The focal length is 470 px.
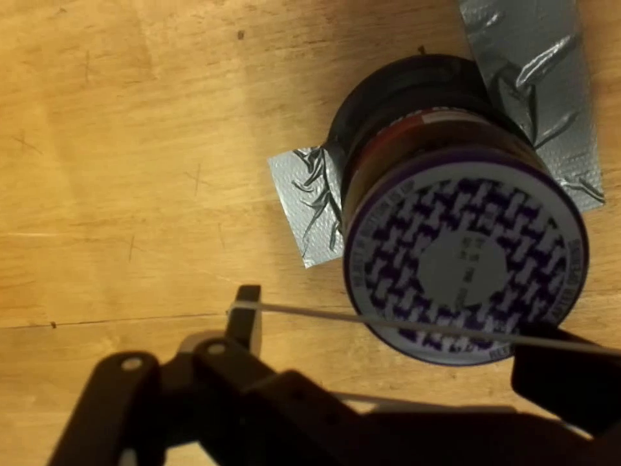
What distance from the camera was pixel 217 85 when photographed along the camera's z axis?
0.257 meters

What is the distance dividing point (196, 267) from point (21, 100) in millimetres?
142

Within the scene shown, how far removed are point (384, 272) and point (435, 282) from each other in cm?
1.4

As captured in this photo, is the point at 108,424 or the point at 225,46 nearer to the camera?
the point at 108,424

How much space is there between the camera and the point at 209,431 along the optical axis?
115mm

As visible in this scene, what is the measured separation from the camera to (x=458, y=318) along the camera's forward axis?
0.445 feet

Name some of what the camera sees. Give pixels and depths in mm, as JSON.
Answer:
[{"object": "elastic rubber", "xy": [312, 312], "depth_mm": 298}]

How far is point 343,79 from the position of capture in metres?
0.247

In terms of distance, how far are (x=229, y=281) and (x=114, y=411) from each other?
0.212 meters

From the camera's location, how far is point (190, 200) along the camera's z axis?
285 mm

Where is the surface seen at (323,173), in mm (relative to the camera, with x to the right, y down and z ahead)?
(7, -33, 266)

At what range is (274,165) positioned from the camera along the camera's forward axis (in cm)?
26.9

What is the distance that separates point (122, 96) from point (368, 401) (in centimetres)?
24.6

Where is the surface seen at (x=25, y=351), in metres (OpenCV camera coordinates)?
(-0.212, 0.089, 0.348)

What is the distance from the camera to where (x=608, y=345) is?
284 mm

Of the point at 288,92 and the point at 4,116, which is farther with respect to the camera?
the point at 4,116

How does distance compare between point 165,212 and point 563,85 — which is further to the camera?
point 165,212

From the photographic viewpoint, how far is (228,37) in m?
0.246
